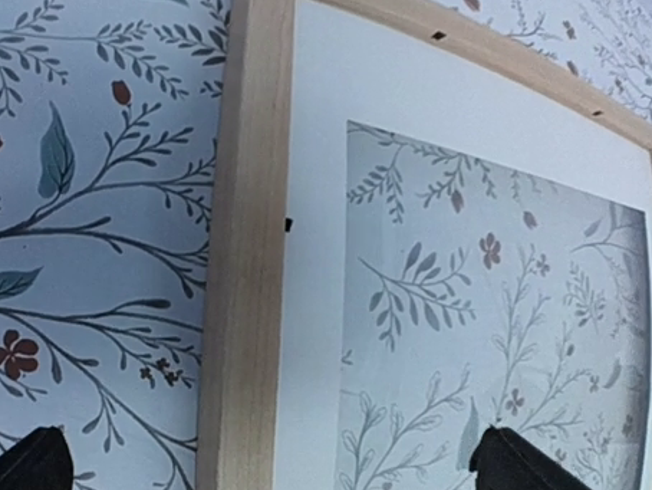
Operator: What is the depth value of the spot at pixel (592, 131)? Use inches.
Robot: Roughly 10.8in.
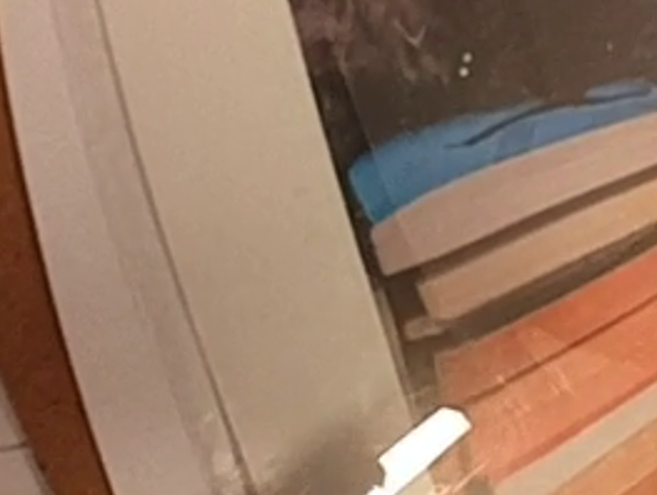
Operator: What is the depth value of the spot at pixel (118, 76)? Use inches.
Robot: Roughly 4.0in.
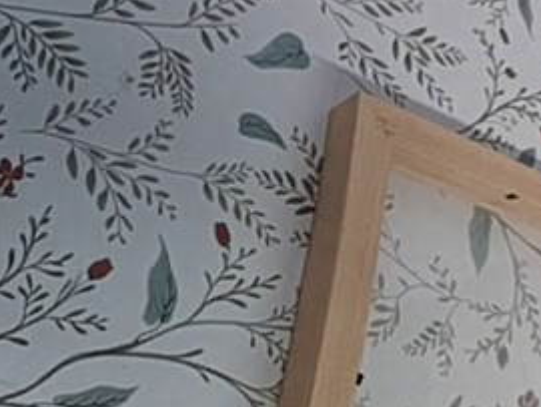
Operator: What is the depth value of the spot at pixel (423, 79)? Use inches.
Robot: Roughly 13.1in.
